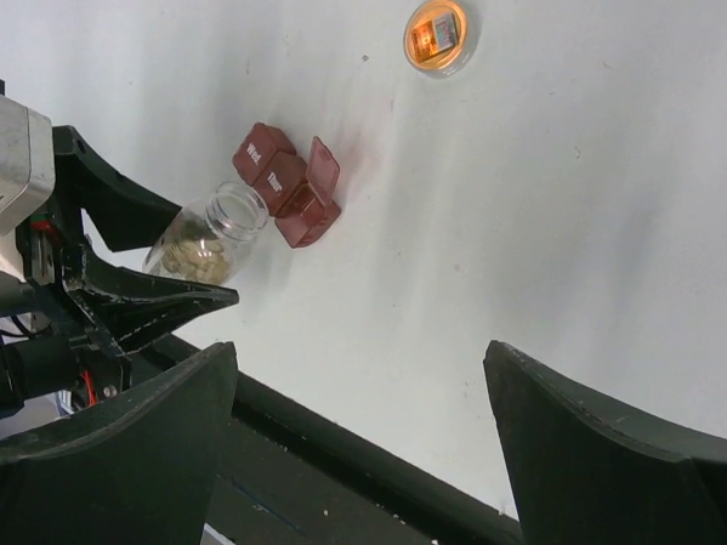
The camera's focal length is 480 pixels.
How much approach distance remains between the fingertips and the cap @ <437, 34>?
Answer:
~18.8cm
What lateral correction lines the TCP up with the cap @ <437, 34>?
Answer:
4.1cm to the right
